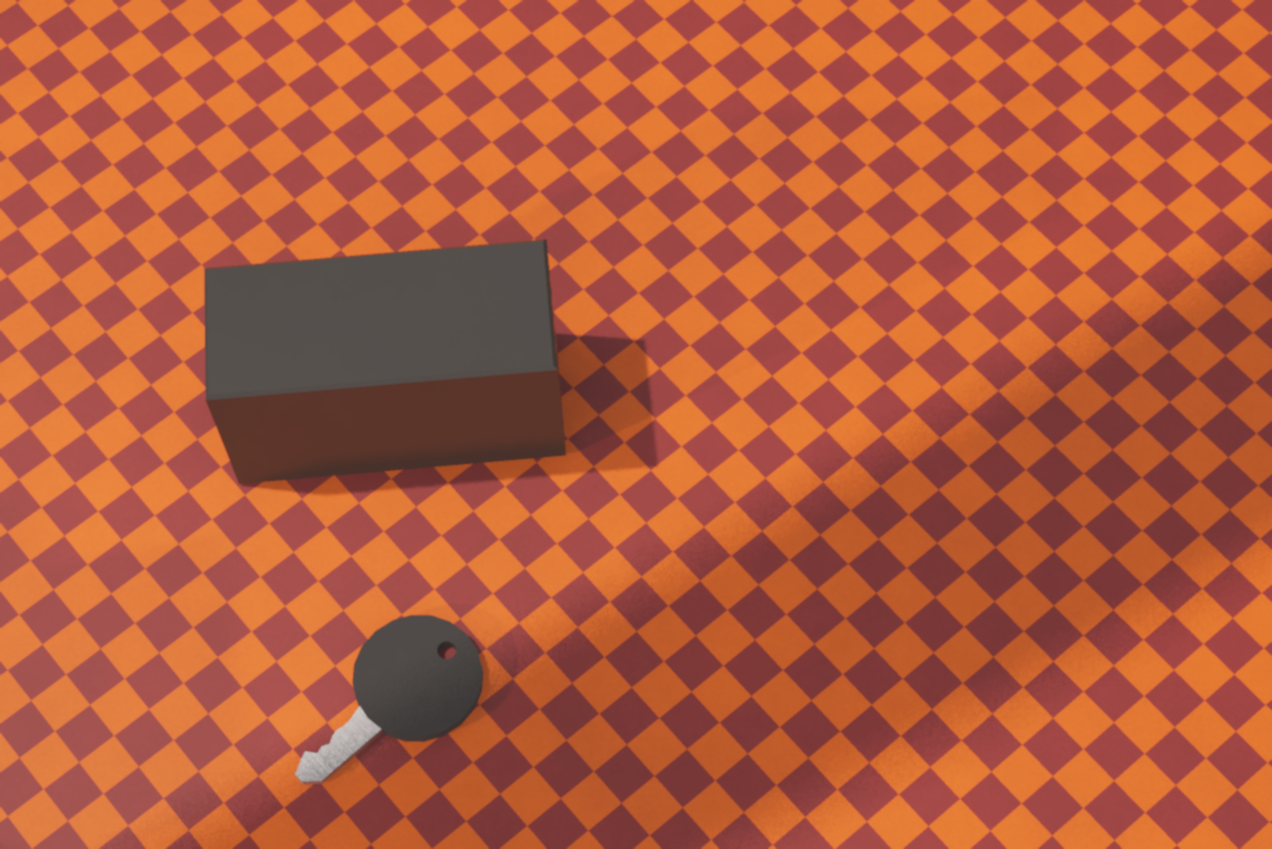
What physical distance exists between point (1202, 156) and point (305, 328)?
21.4cm

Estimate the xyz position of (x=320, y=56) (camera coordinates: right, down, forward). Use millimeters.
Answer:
(-75, -88, 571)

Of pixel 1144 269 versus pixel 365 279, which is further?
pixel 1144 269

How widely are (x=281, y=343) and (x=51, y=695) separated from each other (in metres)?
0.090

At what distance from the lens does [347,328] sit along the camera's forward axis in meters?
0.491

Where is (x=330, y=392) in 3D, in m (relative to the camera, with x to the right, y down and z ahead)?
(-0.062, -0.007, 0.487)

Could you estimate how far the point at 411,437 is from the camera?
50.9 cm

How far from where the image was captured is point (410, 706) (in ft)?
1.629

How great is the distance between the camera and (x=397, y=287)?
0.495m

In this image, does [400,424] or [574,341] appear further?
[574,341]

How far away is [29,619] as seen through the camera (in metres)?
0.510

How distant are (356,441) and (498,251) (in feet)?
0.168

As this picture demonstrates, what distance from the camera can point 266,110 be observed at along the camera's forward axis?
565 millimetres

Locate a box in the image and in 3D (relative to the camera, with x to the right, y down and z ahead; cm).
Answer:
(384, 361), at (-5.1, -1.3, 48.7)

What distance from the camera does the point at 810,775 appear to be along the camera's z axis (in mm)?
492

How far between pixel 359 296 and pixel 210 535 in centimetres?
6.6

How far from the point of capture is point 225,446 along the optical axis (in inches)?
19.87
